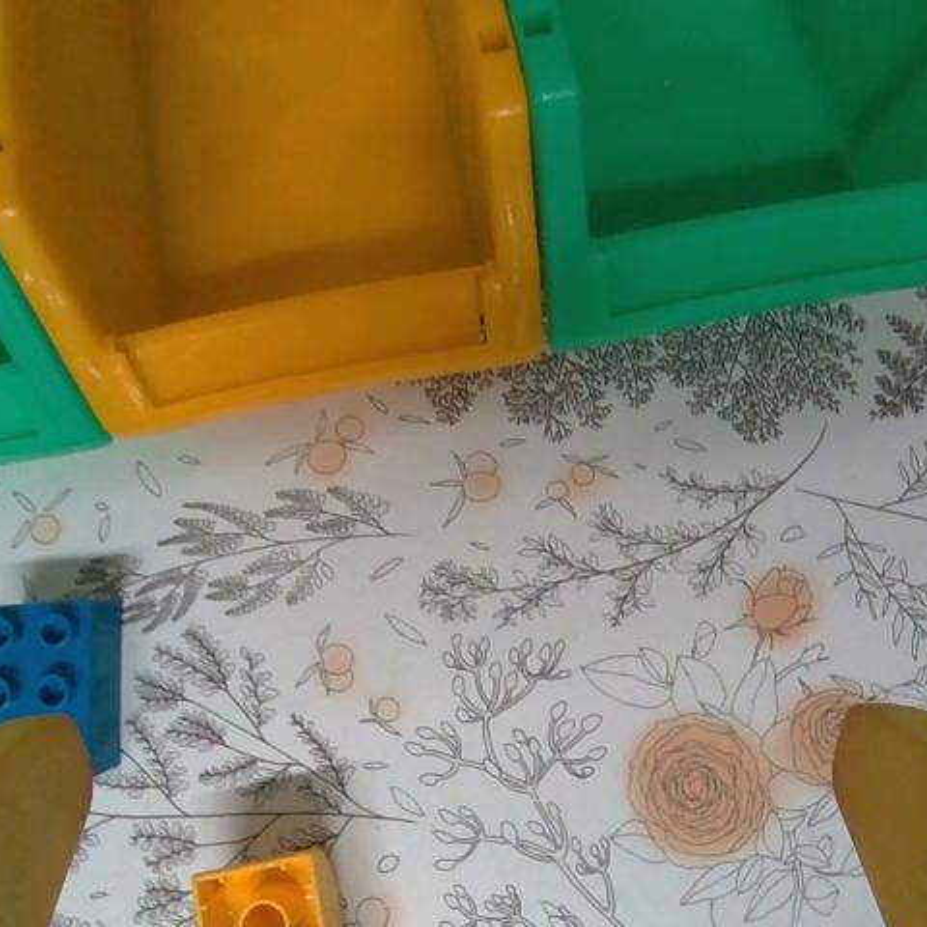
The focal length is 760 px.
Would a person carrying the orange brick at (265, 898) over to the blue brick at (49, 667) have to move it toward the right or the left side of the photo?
left
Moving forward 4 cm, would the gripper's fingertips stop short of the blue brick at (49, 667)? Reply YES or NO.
YES
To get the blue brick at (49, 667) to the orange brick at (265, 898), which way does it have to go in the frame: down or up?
down
